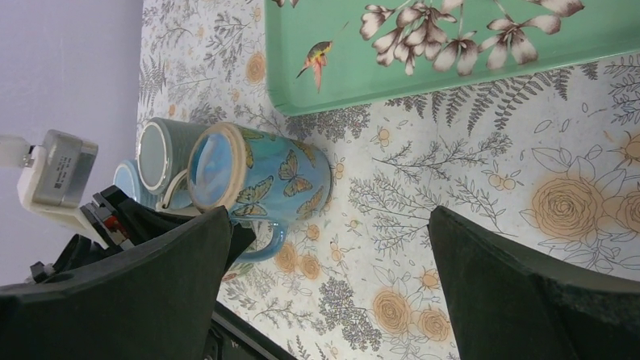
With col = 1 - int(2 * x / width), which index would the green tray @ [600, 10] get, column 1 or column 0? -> Column 0
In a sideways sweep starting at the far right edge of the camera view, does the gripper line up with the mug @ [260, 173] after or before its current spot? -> After
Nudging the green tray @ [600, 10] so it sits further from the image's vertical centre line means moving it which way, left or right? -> Right
